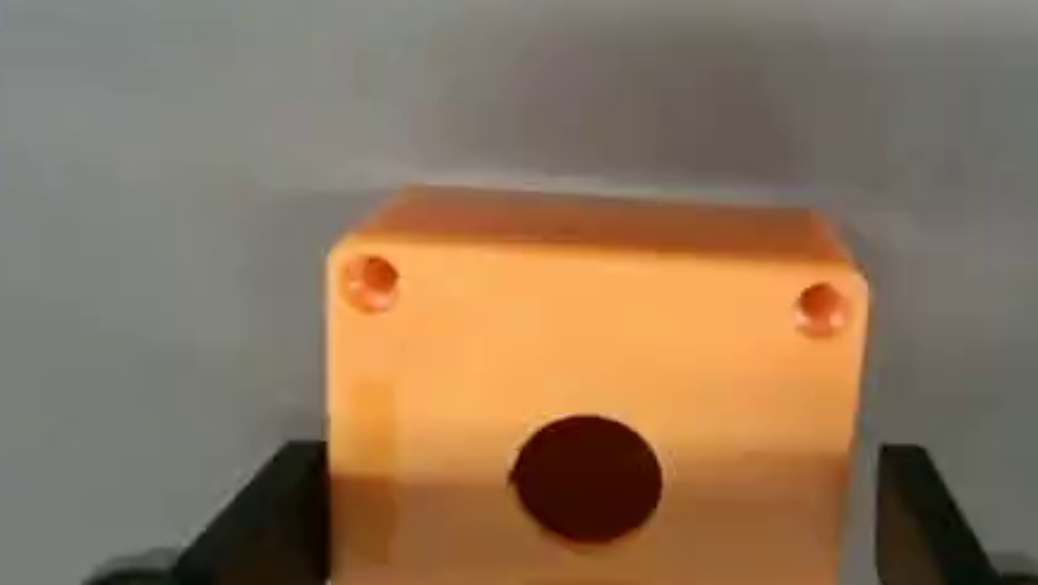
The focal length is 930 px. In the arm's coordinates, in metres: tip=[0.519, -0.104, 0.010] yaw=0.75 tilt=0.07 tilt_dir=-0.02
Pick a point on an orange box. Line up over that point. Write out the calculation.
Orange box: at (588, 579)
Where the gripper would land: (611, 458)
Gap right in the picture ~ -0.003 m
Gap up in the picture ~ -0.009 m
Picture right, in the arm's axes = (cos(yaw), sin(yaw)) = (cos(0.75), sin(0.75)) = (0.732, 0.682)
Picture up, in the arm's axes = (-sin(yaw), cos(yaw)) = (-0.682, 0.732)
Move = gap right * picture right + gap up * picture up = -0.003 * (0.732, 0.682) + (-0.009) * (-0.682, 0.732) = (0.004, -0.009) m
New position = tip + move = (0.519, -0.104) + (0.004, -0.009) = (0.523, -0.113) m
Length of the move = sqrt(0.004**2 + (-0.009)**2) = 0.010 m
Lined up before the move (within 0.02 m)? 0.010 < 0.02, so yes
